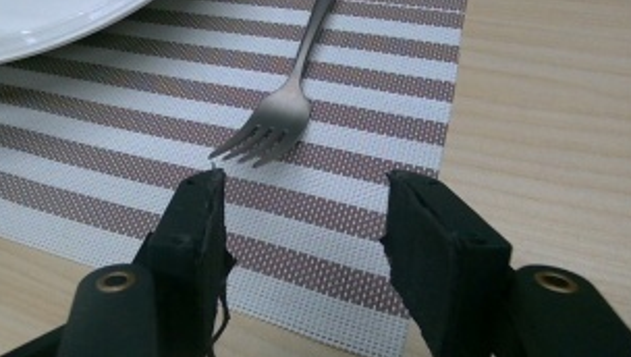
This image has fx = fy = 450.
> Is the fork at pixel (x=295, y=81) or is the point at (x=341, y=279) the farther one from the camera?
fork at pixel (x=295, y=81)
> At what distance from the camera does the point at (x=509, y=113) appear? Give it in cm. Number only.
18.5
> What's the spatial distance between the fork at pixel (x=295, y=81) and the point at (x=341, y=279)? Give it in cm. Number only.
8.9
